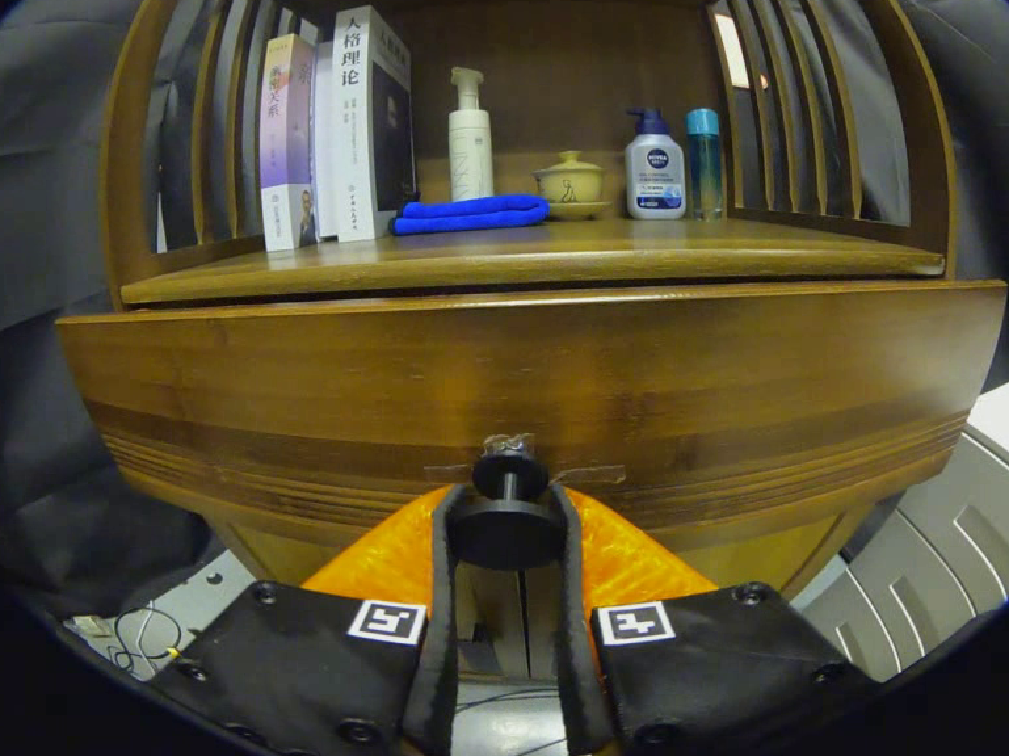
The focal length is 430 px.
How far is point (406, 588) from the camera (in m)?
0.079
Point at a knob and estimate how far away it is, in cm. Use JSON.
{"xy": [508, 516], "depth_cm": 11.5}
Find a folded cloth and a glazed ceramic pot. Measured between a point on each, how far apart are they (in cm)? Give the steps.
Folded cloth: at (471, 214), depth: about 35.4 cm
Glazed ceramic pot: at (570, 181), depth: about 40.5 cm
Gap in the image plane: about 10.7 cm
Depth gap = 40.5 - 35.4 = 5.1 cm
Straight-line distance = sqrt(gap in the image plane^2 + depth gap^2) = sqrt(10.7^2 + 5.1^2) = 11.9 cm
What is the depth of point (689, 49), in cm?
42.4
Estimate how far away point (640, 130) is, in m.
0.398
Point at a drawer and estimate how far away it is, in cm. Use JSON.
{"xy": [528, 385], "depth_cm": 15.9}
